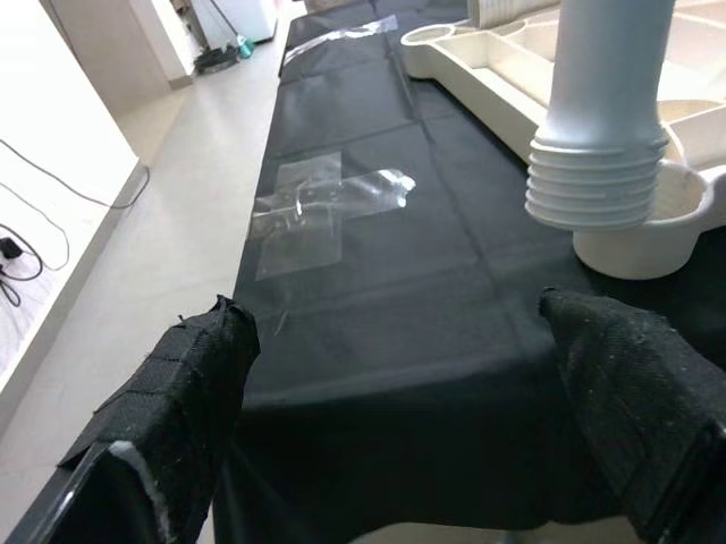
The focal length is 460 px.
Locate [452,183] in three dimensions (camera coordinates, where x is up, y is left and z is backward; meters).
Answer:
(0.066, -0.058, -0.331)

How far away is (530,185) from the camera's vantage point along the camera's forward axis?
21.0 cm

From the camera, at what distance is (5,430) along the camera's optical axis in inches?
47.31

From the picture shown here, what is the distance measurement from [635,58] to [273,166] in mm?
304

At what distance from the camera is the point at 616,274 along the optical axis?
231 mm

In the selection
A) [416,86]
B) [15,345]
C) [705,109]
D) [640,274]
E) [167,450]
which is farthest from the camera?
[15,345]

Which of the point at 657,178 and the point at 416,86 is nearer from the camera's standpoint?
the point at 657,178

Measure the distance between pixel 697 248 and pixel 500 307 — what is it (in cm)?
10.4

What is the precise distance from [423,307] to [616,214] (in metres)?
0.101

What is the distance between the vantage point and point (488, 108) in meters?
0.367

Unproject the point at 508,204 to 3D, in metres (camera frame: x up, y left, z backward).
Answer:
(0.046, -0.089, -0.299)

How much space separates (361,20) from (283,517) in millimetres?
716

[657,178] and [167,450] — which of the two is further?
[657,178]

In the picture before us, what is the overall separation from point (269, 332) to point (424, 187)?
0.513ft

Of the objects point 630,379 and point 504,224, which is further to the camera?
point 504,224

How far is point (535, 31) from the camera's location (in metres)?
0.445

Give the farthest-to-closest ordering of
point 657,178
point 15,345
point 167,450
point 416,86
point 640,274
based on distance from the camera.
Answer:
point 15,345 → point 416,86 → point 640,274 → point 657,178 → point 167,450

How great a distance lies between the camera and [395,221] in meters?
0.310

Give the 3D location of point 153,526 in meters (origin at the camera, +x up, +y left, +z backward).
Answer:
(-0.035, 0.030, -0.064)

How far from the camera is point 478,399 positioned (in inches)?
8.27

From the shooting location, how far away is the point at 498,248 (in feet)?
0.881

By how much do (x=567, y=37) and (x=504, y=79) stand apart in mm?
278

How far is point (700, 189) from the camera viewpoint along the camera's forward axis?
21.9cm
